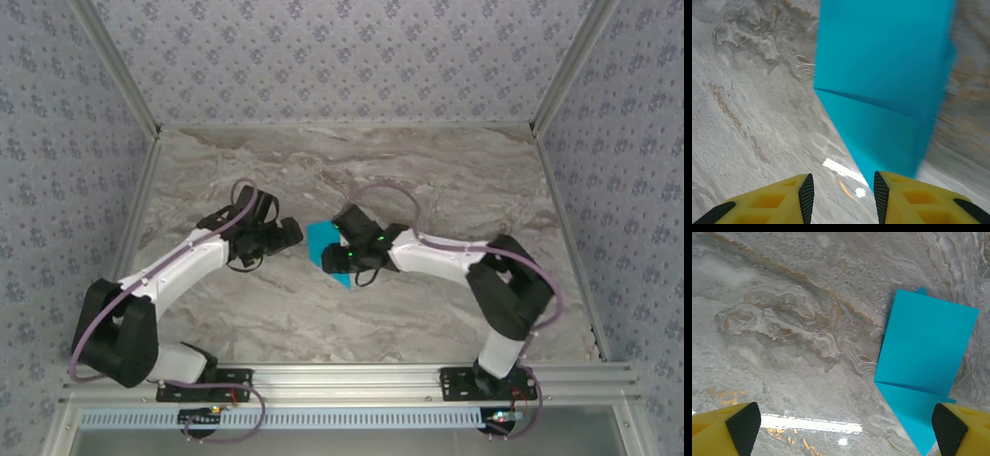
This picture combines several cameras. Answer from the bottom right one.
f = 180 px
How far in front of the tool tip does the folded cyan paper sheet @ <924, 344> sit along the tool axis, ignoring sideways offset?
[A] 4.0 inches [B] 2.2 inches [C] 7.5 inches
[A]
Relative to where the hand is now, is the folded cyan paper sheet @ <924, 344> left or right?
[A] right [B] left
[A]
